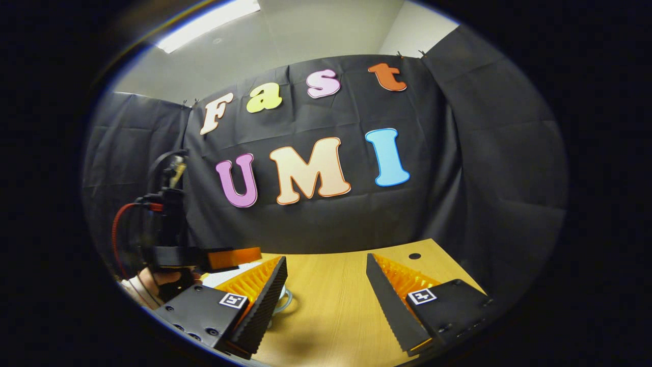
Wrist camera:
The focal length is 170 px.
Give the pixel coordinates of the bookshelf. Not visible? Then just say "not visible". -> not visible
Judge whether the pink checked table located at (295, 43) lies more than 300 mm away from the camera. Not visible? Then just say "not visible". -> not visible
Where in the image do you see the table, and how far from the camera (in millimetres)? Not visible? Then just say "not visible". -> (331, 306), 398 mm
